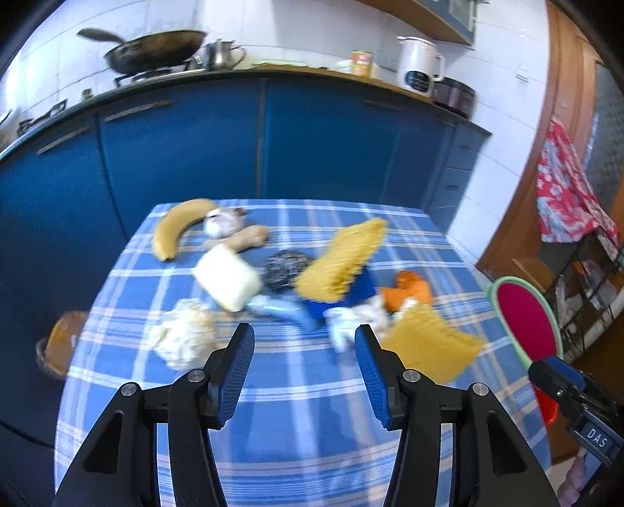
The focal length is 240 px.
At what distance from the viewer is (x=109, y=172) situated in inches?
14.49

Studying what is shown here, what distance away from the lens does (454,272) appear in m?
0.327

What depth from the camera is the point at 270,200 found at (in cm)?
41.9

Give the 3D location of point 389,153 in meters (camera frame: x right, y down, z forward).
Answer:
(0.283, -0.390, 0.727)

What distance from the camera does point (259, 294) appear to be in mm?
264

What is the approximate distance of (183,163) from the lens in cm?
46.1

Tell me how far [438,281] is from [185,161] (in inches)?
21.78

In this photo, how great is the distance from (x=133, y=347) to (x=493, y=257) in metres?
1.601

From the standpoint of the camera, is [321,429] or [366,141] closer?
[321,429]

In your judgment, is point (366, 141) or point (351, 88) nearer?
point (351, 88)

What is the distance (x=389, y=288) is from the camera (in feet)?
0.907

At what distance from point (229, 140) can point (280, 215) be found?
26.7 centimetres

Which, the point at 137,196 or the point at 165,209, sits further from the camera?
the point at 137,196

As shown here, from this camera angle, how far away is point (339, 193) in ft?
2.458

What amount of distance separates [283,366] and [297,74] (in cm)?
58.6

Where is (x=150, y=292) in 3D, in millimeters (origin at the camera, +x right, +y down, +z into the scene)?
(-188, 31, 245)

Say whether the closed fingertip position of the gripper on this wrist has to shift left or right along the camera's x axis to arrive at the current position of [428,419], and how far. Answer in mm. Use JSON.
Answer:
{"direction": "right", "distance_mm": 36}

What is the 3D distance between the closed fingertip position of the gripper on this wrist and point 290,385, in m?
0.093

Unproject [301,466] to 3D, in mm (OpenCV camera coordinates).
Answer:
(-4, 154, 139)

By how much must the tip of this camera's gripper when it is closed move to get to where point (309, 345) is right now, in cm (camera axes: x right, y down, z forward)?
(0.3, 4.1, 9.4)

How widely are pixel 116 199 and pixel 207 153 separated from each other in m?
0.249

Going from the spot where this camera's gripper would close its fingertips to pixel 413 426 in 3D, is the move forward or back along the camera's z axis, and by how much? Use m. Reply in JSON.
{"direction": "back", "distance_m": 0.079}

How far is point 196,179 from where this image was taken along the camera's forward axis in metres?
0.503

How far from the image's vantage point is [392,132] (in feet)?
2.197

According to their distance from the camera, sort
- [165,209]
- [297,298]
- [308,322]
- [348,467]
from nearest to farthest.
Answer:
[348,467] → [308,322] → [297,298] → [165,209]

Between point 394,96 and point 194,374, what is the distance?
0.817 meters

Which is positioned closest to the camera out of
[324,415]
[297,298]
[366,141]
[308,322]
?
[324,415]
